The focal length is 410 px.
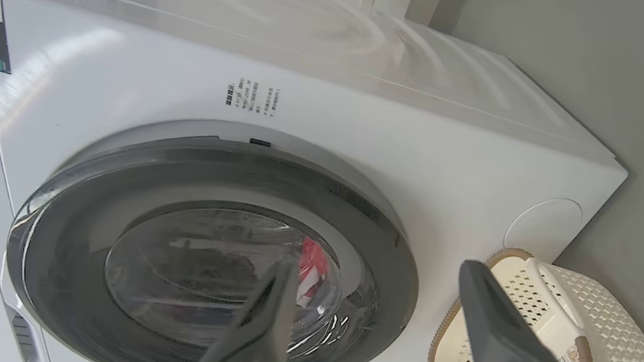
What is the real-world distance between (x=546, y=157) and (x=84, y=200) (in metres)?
0.483

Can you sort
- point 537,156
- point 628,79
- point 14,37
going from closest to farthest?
point 14,37 < point 537,156 < point 628,79

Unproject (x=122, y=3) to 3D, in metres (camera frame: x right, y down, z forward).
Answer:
(-0.179, -0.158, 0.408)

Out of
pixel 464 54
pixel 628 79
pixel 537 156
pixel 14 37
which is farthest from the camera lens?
pixel 464 54

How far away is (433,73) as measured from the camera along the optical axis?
1.786 feet

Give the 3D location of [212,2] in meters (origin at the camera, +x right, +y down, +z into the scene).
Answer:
(-0.123, -0.201, 0.506)

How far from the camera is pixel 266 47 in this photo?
42.5 centimetres

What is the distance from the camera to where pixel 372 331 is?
546 millimetres

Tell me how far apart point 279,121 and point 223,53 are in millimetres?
77

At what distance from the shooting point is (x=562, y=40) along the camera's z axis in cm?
70.3

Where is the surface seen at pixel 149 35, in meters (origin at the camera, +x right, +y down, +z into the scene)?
(-0.145, -0.122, 0.380)

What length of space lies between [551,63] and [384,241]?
522mm

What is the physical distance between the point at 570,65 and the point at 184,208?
0.643 metres

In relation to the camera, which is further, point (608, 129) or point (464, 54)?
point (464, 54)

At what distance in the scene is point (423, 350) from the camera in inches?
24.66

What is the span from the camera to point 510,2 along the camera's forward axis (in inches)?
35.93

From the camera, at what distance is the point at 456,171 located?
454 millimetres

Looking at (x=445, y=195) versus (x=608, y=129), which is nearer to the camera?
(x=445, y=195)

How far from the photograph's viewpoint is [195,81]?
40.0cm

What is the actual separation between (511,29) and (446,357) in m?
0.706

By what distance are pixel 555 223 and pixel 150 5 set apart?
20.34 inches

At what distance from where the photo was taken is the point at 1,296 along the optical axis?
0.538 metres

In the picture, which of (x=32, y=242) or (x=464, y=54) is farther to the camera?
(x=464, y=54)
